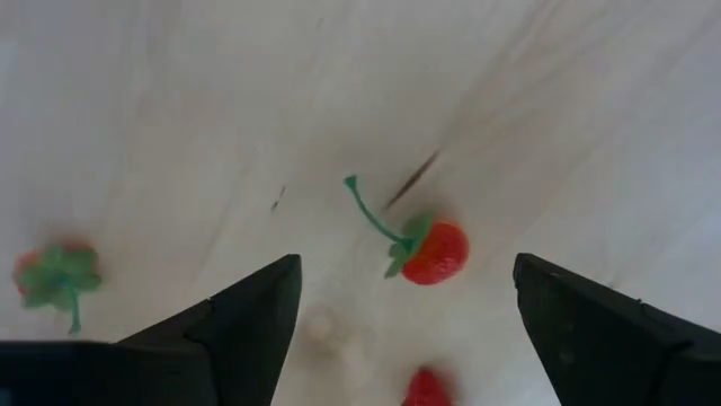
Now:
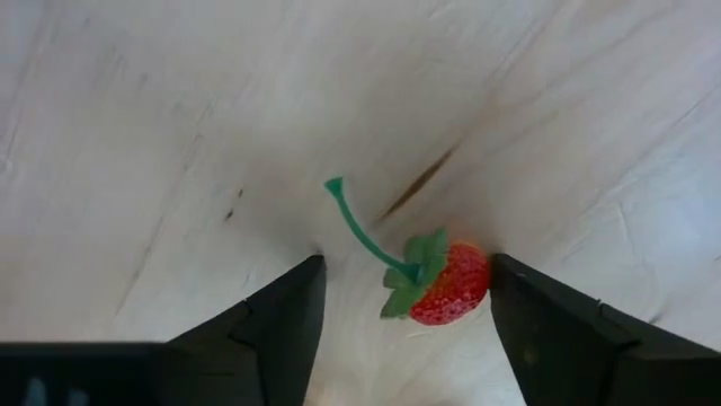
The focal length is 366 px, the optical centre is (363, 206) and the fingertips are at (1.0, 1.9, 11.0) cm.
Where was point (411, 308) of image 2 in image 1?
[406, 270]
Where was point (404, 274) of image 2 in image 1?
[403, 245]
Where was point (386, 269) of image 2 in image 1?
[391, 244]
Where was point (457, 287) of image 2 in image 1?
[440, 253]
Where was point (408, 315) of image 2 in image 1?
[404, 276]
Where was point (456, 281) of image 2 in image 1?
[439, 249]
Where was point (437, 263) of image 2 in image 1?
[426, 236]
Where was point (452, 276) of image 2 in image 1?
[435, 246]
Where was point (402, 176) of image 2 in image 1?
[401, 174]
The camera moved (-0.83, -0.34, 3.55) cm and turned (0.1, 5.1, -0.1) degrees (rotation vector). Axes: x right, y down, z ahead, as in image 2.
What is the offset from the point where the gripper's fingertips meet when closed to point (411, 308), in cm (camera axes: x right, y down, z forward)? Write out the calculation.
Same point in image 1: (406, 270)
Lens distortion: small
Corrected for the turn = (406, 270) rotated by (-0.1, -5.1, 0.1) degrees = (373, 270)
Shift in x = 373 - 411 = -38 px
Pixels from centre = 373 - 363 = 10 px
Depth = (focal length * move right - pixels from centre * move ahead) / shift = (366 * (-0.83) - 10 * 3.55) / (-38) = (-303.78 - 35.5) / (-38) = -339.28 / (-38) = 8.9 cm
Right of the camera = (x - centre x) * depth / focal length = (411 - 363) * 8.9 / 366 = 1.2 cm
Down from the camera = (y - centre y) * depth / focal length = (308 - 206) * 8.9 / 366 = 2.5 cm
From the fingertips = (right, down, depth) - fingertips = (1.2, 2.5, 8.9) - (1.0, 1.9, 11.0) = (0.2, 0.6, -2.1) cm
Would the fingertips close on that exact spot? yes
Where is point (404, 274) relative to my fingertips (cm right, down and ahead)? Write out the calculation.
Same point in image 1: (403, 245)
Lens distortion: small
Corrected for the turn = (403, 245) rotated by (-0.1, -5.1, 0.1) degrees = (370, 245)
Shift in x = 370 - 404 = -34 px
Pixels from centre = 370 - 363 = 7 px
Depth = (focal length * move right - pixels from centre * move ahead) / shift = (366 * (-0.83) - 7 * 3.55) / (-34) = (-303.78 - 24.85) / (-34) = -328.63 / (-34) = 9.7 cm
Right of the camera = (x - centre x) * depth / focal length = (404 - 363) * 9.7 / 366 = 1.1 cm
Down from the camera = (y - centre y) * depth / focal length = (274 - 206) * 9.7 / 366 = 1.8 cm
From the fingertips = (right, down, depth) - fingertips = (1.1, 1.8, 9.7) - (1.0, 1.9, 11.0) = (0.1, -0.1, -1.3) cm
Would the fingertips close on that exact spot? yes
